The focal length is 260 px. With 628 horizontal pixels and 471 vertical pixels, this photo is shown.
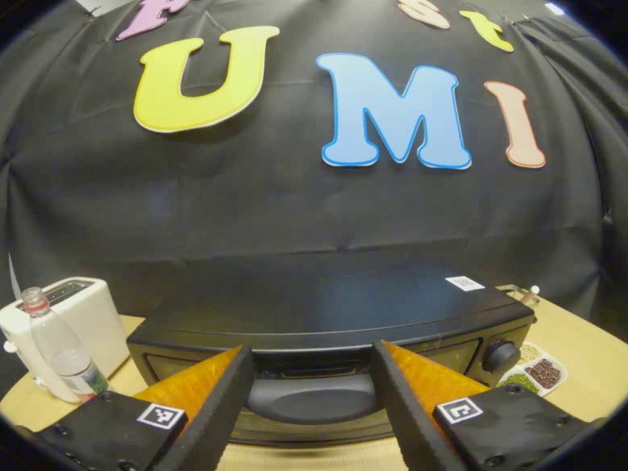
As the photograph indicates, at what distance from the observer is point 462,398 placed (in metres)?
0.071

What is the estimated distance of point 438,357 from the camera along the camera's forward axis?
157mm

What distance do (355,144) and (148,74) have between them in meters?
0.535

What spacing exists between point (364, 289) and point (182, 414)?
203 millimetres

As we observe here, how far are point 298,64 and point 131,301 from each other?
0.709 metres

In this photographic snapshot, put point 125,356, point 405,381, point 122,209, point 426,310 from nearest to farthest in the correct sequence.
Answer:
point 405,381, point 426,310, point 125,356, point 122,209

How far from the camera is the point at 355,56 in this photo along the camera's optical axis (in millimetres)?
457

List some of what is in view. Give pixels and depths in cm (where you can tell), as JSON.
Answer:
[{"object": "plastic bottle", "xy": [57, 345]}, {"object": "knob", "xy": [501, 356], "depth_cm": 15.5}, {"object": "worktop", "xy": [593, 353]}, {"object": "electric oven", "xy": [335, 321], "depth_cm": 18.1}]

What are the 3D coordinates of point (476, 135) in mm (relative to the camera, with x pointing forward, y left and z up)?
(489, -395, 271)

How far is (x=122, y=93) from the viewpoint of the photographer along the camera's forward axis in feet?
1.319

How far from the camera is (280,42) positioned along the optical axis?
440 mm

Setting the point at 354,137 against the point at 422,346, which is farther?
the point at 354,137

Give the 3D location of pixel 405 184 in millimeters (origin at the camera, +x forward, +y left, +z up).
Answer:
(480, -181, 115)

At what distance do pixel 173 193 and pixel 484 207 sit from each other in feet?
2.203

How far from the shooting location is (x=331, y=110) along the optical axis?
460mm

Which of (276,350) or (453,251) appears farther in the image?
(453,251)

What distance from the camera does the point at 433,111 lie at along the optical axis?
475 millimetres

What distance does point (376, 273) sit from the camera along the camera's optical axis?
0.286 m
